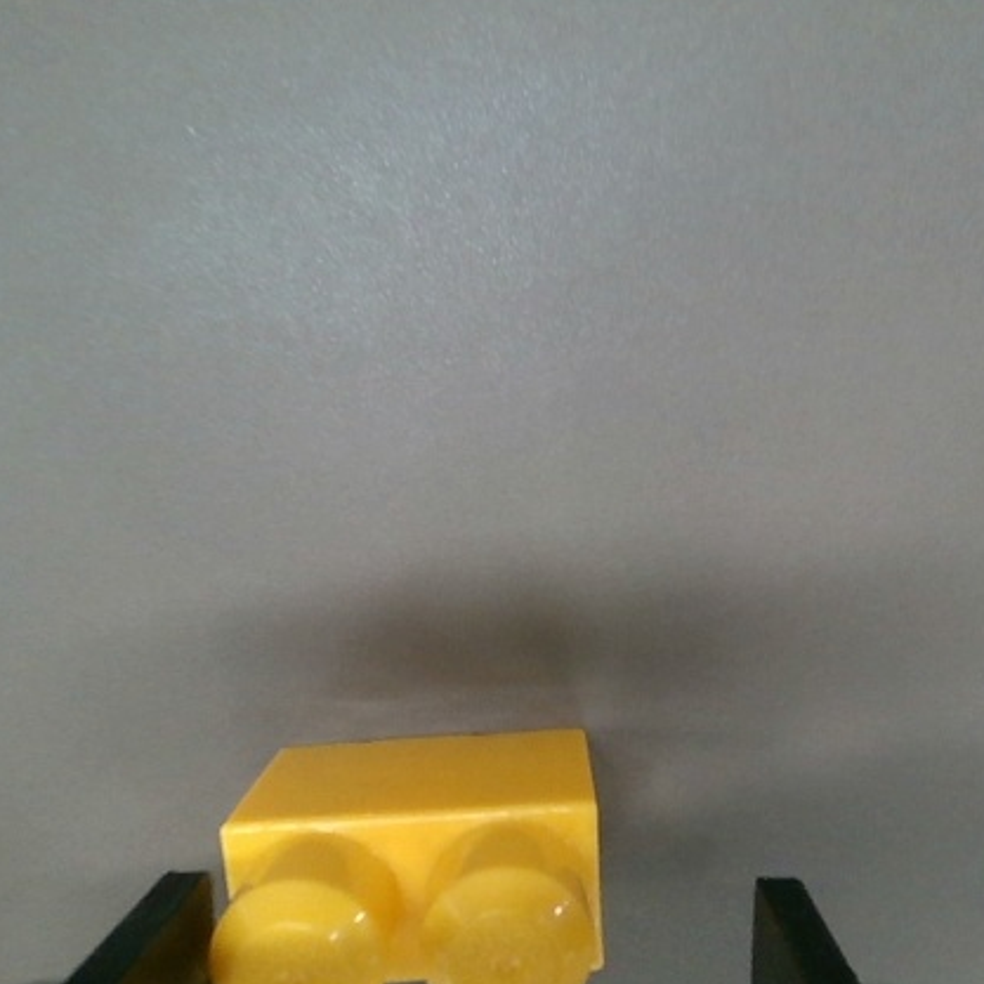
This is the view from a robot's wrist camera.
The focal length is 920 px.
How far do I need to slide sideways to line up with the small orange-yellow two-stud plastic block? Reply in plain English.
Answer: Relative to the jaws, the side-to-side position of the small orange-yellow two-stud plastic block is 0.8 centimetres left.
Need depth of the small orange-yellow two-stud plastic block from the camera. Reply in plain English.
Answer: The range from the camera to the small orange-yellow two-stud plastic block is 15.3 centimetres.
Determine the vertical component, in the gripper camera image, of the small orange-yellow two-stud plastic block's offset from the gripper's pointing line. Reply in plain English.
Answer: In the gripper's frame, the small orange-yellow two-stud plastic block sits relative to its pointing line, up or down, at 1.1 centimetres up.
